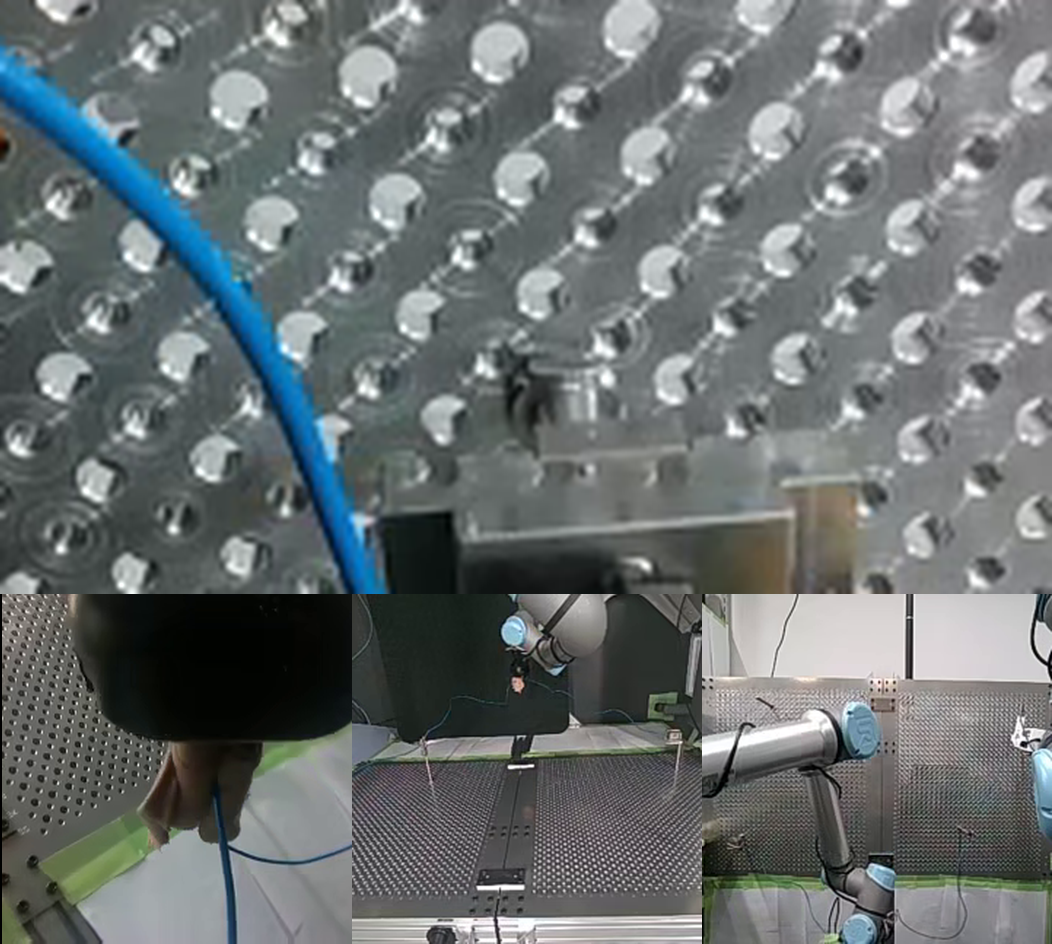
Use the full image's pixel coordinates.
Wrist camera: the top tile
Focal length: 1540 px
Q: Is the gap between the camera and the bright metal holder at pixel x=617, y=525 smaller than 10 inches? (yes/no)
A: Yes.
Q: Pick the farther one: the spot at x=520, y=591 or the spot at x=418, y=105.
A: The spot at x=418, y=105.
Q: Tell me how far into the scene the spot at x=418, y=421 sits, measured from the camera.
A: 10.2 inches.
Q: Need depth of the spot at x=956, y=294 from the camera.
A: 10.0 inches.
Q: Could you estimate how far the spot at x=936, y=249 is from the camera?
A: 9.9 inches.
Q: Estimate the real-world distance between the bright metal holder at pixel x=617, y=525 and the spot at x=418, y=421.
A: 5.4 inches.
Q: Compute the depth of the spot at x=166, y=504 in camera coordinates.
A: 10.4 inches.
